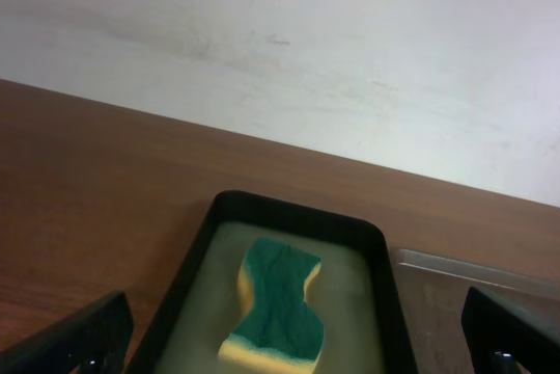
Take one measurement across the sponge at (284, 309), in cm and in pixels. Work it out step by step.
True span: about 7.0 cm
Opposite edges: (239, 298), (318, 318)
Span in pixels = sqrt((318 - 239)^2 + (318 - 298)^2) = 81 px
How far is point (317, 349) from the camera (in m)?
0.243
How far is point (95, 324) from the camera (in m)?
0.078
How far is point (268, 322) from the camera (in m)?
0.251
